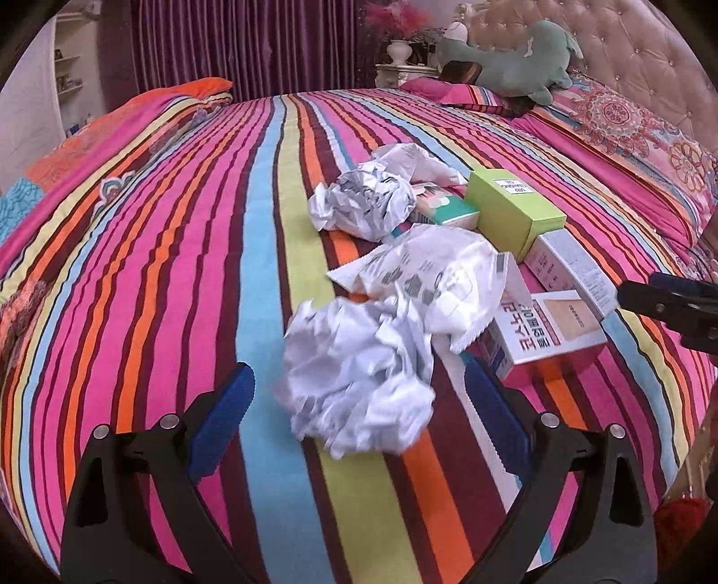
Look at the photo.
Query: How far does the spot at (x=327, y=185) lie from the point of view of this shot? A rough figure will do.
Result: 29 cm
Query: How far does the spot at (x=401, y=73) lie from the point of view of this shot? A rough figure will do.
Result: 126 cm
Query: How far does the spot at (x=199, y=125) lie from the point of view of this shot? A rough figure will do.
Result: 66 cm
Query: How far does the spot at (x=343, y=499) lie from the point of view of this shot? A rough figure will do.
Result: 10 cm
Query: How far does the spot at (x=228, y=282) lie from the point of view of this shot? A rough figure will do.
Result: 19 cm
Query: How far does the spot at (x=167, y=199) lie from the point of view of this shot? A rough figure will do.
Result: 30 cm
